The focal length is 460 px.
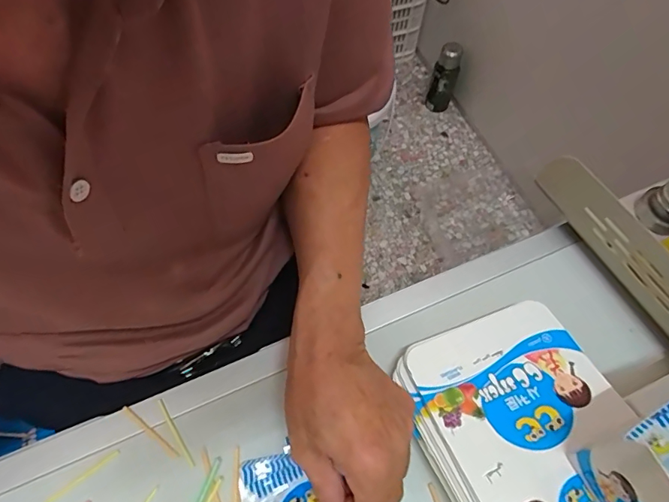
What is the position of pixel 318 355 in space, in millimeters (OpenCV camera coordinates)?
(-11, 71, 310)

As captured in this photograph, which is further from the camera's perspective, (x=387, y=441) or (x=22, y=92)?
(x=387, y=441)

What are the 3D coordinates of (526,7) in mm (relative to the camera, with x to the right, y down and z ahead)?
(215, -272, 510)

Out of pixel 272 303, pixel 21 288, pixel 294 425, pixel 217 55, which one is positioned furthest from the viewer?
pixel 272 303

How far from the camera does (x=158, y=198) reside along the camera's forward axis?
0.846 ft

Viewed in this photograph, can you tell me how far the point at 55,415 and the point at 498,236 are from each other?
1.049 m

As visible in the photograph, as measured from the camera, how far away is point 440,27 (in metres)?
1.277

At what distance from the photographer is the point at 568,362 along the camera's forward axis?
369mm

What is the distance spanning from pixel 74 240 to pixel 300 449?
7.59 inches

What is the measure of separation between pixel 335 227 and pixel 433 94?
1.167 meters

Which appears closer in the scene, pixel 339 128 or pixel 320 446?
pixel 320 446

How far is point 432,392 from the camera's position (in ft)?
1.176

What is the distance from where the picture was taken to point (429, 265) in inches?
47.01

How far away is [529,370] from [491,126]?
106.7 cm

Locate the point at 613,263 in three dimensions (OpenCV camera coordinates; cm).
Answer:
(26.4, 1.2, 43.1)

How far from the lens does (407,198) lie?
4.147ft

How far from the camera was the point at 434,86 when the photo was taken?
1368 mm

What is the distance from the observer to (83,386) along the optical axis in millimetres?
411

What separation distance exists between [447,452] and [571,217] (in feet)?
0.874

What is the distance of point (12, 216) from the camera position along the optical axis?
0.210 m

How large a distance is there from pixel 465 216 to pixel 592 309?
80.7cm

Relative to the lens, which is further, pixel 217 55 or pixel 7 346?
pixel 7 346

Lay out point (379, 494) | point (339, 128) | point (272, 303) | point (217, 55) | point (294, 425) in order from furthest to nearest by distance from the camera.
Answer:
point (272, 303)
point (339, 128)
point (294, 425)
point (379, 494)
point (217, 55)
